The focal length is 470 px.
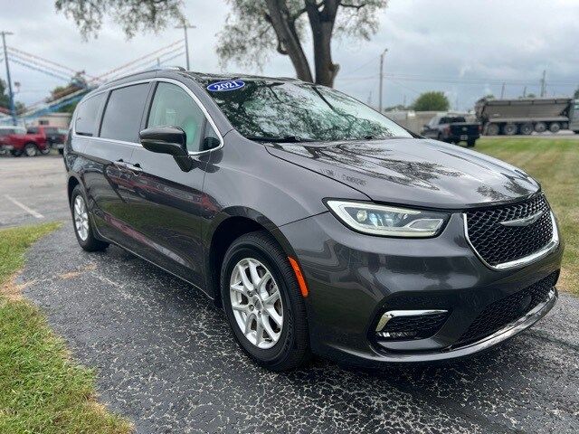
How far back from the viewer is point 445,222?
6.95 feet

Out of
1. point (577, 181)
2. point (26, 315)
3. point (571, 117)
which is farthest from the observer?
point (571, 117)

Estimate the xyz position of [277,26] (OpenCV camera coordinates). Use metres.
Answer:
(-0.32, -4.92, 12.09)

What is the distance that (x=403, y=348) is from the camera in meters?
2.13

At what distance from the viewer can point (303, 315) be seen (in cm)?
230

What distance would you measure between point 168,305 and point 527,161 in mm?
13569

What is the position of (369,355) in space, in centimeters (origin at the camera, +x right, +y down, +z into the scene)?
(37, 64, 214)

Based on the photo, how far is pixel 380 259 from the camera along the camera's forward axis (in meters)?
2.06

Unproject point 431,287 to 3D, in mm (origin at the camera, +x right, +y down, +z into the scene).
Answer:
(623, 310, 2045)

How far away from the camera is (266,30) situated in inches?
680

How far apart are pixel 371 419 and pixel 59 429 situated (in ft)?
4.75

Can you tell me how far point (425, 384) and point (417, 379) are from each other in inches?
2.3

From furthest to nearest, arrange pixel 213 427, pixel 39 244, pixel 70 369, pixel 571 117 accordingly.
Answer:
pixel 571 117
pixel 39 244
pixel 70 369
pixel 213 427

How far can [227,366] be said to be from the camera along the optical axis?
272 cm

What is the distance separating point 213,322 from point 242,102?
5.07 feet

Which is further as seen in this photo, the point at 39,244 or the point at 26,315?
the point at 39,244

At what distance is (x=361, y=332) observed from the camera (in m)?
2.12

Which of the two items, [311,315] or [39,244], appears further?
[39,244]

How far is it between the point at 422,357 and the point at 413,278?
381 mm

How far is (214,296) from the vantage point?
2980 millimetres

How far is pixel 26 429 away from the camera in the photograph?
2.12 metres

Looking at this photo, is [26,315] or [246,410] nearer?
[246,410]

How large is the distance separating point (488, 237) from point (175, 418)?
67.5 inches
